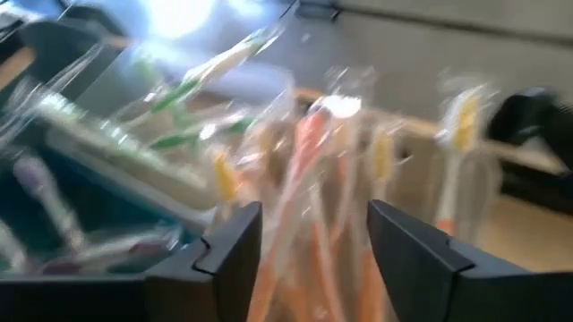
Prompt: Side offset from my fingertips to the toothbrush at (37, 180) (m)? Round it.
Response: Left: 0.20 m

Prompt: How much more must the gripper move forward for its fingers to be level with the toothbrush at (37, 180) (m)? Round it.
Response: 0.10 m

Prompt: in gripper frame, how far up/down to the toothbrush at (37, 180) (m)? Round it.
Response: Down: 0.03 m

